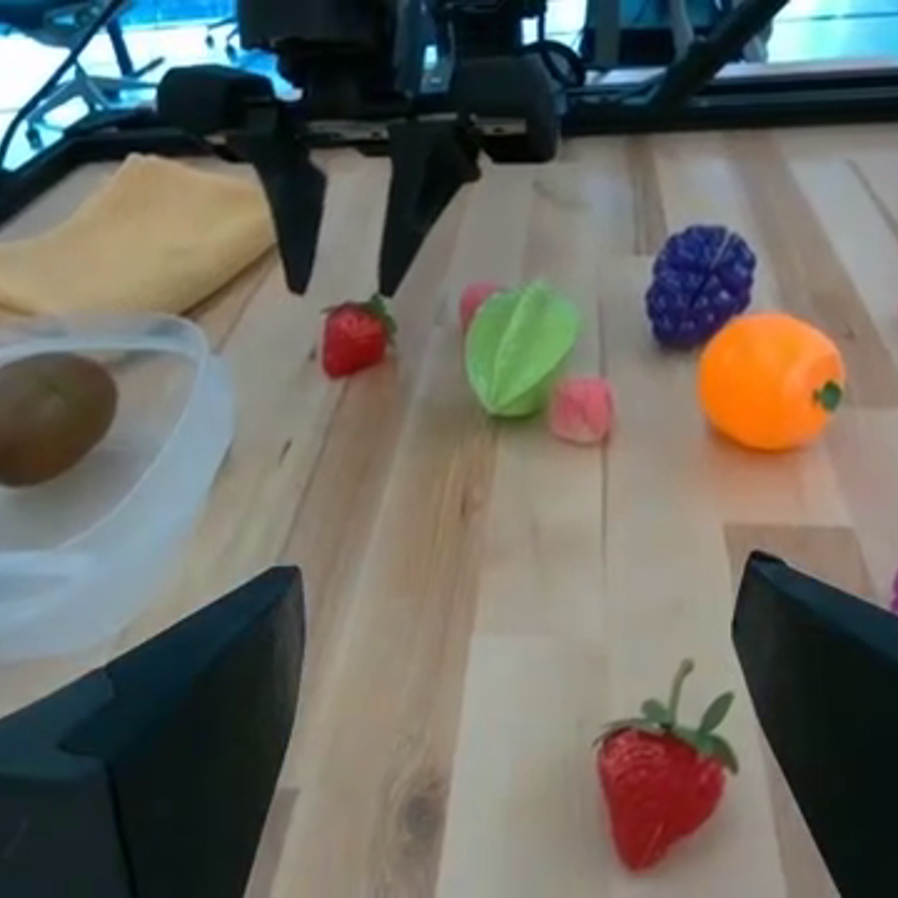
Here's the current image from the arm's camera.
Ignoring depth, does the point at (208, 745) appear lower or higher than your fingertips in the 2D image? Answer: Lower.
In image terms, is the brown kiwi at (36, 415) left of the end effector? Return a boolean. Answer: True
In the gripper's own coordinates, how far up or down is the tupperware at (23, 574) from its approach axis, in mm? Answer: Down: 62 mm.
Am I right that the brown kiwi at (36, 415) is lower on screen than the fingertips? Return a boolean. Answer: False.
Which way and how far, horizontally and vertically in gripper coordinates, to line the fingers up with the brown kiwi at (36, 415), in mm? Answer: Left: 170 mm, down: 37 mm.
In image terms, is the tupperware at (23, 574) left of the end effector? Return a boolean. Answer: True
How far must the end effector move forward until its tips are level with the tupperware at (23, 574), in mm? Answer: 121 mm.
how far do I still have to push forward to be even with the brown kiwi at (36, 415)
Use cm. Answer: 20.8 cm.
